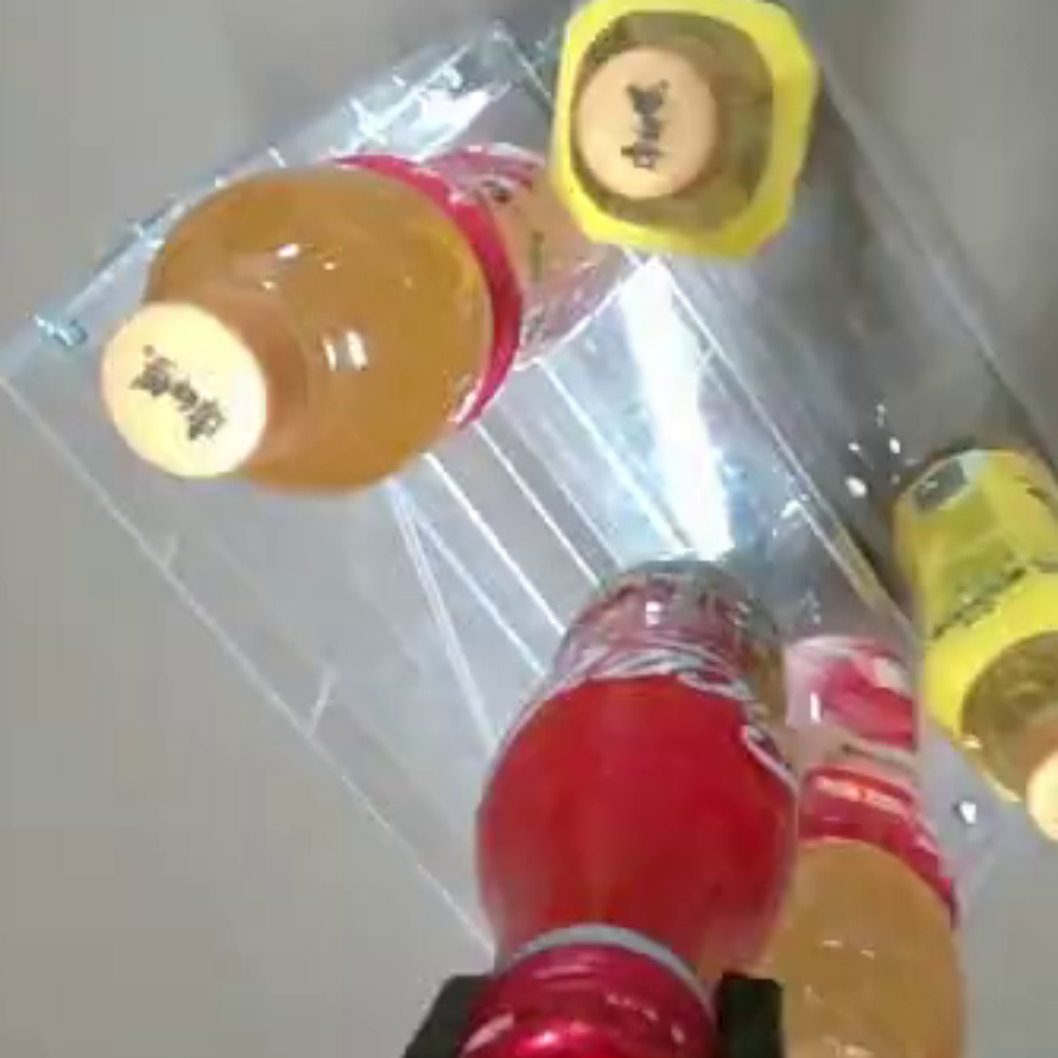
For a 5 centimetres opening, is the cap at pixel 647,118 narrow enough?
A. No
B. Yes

B

